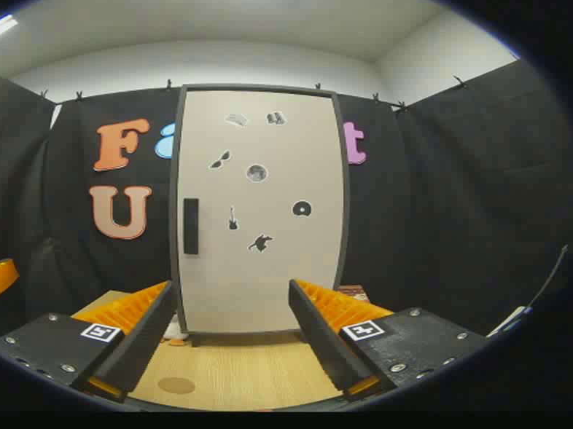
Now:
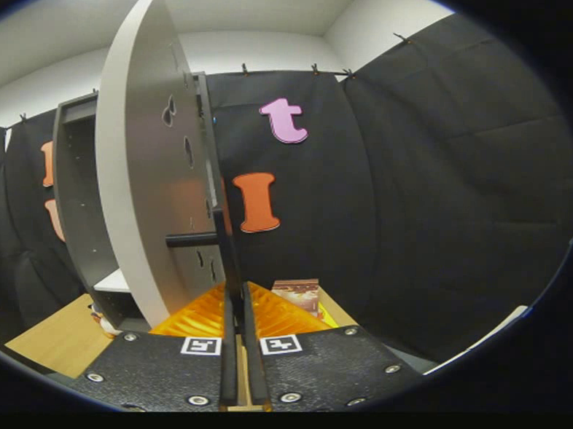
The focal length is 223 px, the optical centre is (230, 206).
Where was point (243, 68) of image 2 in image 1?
[316, 88]
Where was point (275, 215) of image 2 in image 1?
hidden
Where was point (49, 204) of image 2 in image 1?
[95, 190]
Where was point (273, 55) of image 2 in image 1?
[339, 80]
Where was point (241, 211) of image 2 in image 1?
hidden
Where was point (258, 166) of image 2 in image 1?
hidden
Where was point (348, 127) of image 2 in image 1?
[397, 156]
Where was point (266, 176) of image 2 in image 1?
hidden
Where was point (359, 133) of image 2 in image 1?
[404, 163]
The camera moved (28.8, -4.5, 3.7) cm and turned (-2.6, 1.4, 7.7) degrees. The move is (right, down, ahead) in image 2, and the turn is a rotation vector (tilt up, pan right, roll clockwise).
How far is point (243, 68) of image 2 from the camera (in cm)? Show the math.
Match in image 1: (316, 88)
Lens distortion: too large to triangulate
Depth: about 92.4 cm
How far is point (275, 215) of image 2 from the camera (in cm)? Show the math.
Match in image 1: hidden, so can't triangulate
Depth: about 97.0 cm
